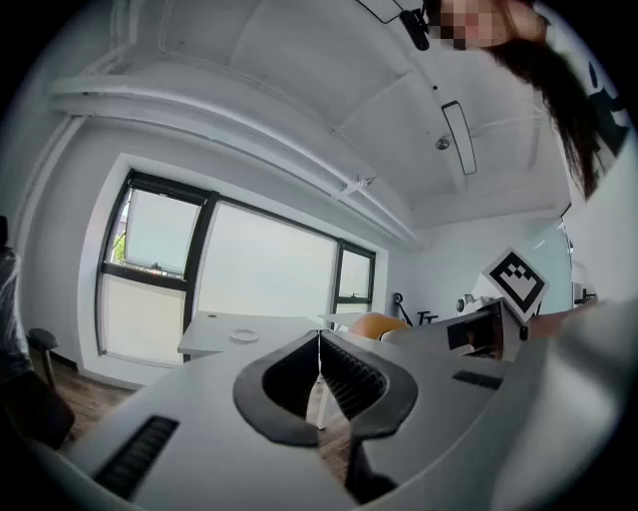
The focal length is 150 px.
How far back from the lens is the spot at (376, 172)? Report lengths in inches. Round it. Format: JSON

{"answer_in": 90}

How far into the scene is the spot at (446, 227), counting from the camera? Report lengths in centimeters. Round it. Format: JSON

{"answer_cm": 245}

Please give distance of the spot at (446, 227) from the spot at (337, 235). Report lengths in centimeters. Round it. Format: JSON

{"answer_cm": 233}

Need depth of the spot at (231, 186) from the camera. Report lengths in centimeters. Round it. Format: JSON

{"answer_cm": 108}

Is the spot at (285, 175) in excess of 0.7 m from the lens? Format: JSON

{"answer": true}

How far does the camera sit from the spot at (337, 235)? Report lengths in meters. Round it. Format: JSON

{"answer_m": 2.02}

